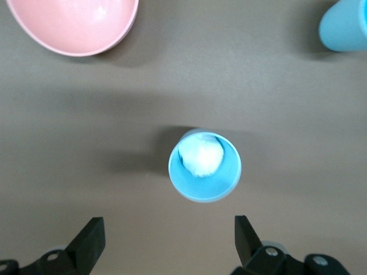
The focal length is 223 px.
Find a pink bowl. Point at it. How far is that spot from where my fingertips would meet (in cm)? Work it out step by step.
Where the fingertips would meet: at (170, 219), depth ≈ 16.4 cm
Pink bowl: at (74, 26), depth ≈ 26.2 cm
Forward = object depth − fingertip depth = 26.2 − 16.4 = 9.8 cm
Right of the fingertips ≈ -12.1 cm
Down from the fingertips ≈ -19.4 cm
Total distance = √(forward² + right² + down²) = √(9.8² + (-12.1)² + (-19.4)²) = 24.9 cm
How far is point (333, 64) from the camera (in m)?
0.281
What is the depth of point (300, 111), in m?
0.295
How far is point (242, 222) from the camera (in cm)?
13.5
